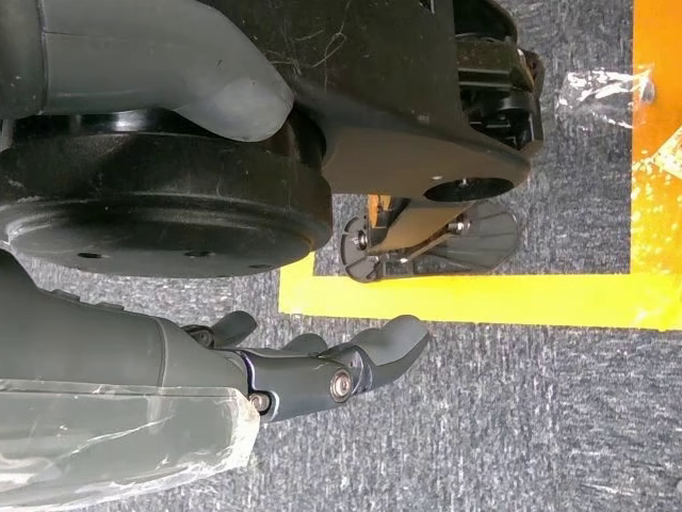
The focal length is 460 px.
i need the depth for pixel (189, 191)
Its depth is about 12.5 cm.

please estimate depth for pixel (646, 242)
The camera is 65.6 cm from pixel (646, 242).

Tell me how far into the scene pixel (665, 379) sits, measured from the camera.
Pixel (665, 379) sits about 62.4 cm away.

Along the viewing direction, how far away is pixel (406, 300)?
It's about 78.7 cm away.

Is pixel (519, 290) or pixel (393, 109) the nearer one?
Pixel (393, 109) is nearer the lens.

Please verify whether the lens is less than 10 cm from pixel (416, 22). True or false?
False

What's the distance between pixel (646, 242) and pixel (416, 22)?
My estimate is 60.5 cm.

